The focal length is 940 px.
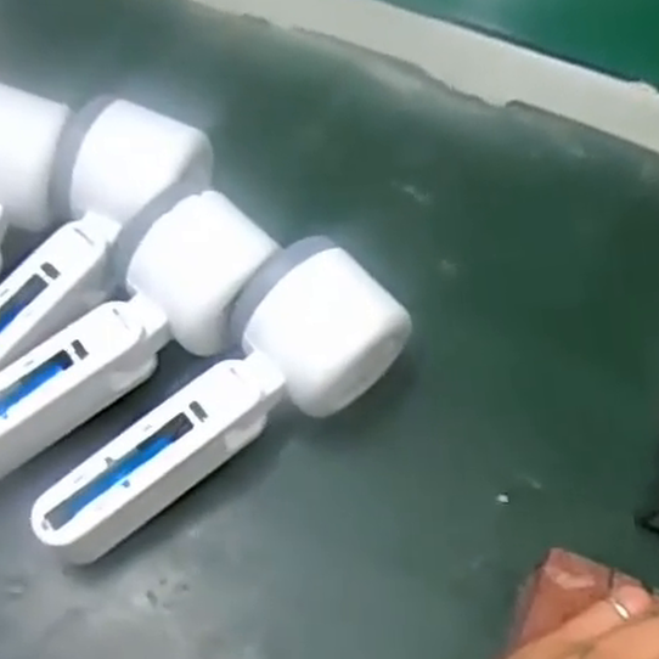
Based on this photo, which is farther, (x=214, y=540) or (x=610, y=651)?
(x=214, y=540)

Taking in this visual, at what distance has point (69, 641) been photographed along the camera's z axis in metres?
0.353

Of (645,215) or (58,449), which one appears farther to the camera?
(645,215)

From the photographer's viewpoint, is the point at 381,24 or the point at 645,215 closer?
the point at 645,215

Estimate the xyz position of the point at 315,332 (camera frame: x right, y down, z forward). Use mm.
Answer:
(-6, 1, 363)

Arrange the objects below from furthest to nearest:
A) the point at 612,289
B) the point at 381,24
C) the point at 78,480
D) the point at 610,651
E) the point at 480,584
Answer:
the point at 381,24, the point at 612,289, the point at 480,584, the point at 78,480, the point at 610,651

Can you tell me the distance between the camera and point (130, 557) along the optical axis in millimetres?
369

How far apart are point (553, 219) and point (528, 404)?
8.6 cm

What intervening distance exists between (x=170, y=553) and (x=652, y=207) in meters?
0.261

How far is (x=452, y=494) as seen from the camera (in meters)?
0.396

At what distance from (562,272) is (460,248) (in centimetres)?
4.6

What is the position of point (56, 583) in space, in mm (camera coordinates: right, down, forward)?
(-109, 101, 362)

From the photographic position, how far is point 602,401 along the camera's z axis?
1.377ft

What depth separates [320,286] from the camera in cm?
36.6

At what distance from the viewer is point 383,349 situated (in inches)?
15.13

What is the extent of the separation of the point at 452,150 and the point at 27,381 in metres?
0.229

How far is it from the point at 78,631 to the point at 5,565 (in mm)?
40

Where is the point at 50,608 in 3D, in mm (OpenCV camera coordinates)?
(-110, 111, 359)

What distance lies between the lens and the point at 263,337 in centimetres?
37.5

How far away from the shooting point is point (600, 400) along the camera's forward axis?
420 mm

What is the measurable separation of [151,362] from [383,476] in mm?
109

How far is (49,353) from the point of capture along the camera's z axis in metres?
0.366

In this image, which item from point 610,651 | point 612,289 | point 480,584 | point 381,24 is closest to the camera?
point 610,651
